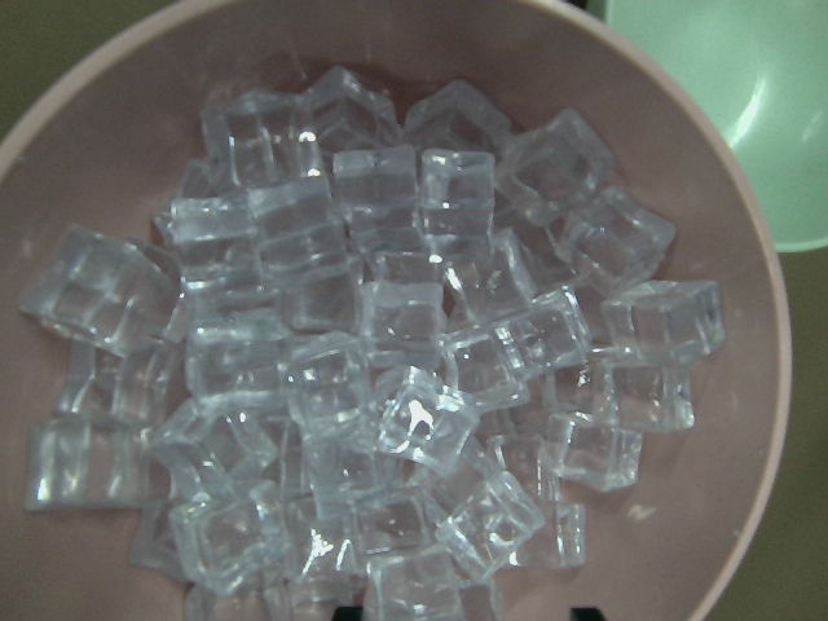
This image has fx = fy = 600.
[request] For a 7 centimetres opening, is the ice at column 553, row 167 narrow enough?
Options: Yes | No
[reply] Yes
